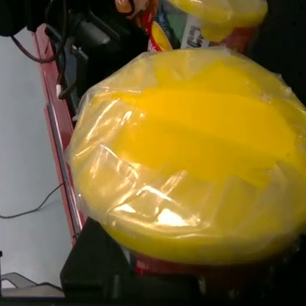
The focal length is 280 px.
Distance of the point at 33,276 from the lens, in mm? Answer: Its depth is about 1058 millimetres.
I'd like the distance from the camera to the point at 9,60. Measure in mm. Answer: 1857 millimetres, roughly.
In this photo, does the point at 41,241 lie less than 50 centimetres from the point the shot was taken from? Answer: no
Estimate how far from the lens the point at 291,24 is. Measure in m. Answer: 0.371 metres.
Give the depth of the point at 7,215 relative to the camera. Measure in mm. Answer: 1195 millimetres or so.
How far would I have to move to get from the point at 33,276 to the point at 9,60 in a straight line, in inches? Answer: Straight line: 56.9 inches.
